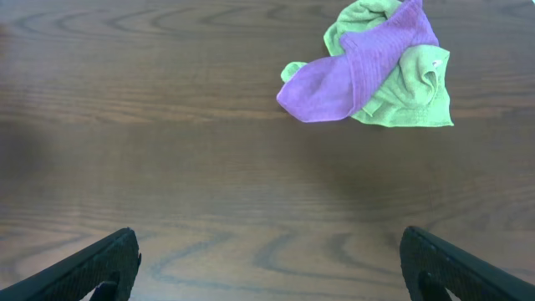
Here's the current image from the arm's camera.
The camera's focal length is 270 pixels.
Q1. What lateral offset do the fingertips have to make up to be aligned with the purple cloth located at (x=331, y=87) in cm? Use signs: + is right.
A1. +9.8

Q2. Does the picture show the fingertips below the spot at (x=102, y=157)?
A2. yes

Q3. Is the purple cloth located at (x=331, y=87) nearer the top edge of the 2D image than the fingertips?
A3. yes

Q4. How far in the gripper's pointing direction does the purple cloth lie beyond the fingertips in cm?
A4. 34.2

